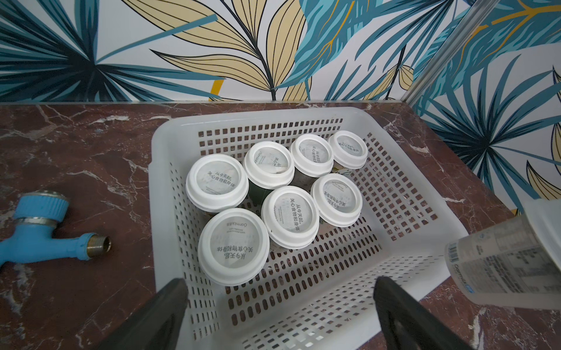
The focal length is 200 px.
So, the small blue tap fitting or the basket at (x=304, y=305), which would you say is closer to the gripper's fingertips?
[A] the small blue tap fitting [B] the basket
=> B
In this photo, is the gripper on the left or the right side of the yogurt cup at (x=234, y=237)?
[A] left [B] right
=> B
The basket at (x=304, y=305) is the goal: which vertical direction on screen gets the yogurt cup there?
[A] up [B] down
=> B
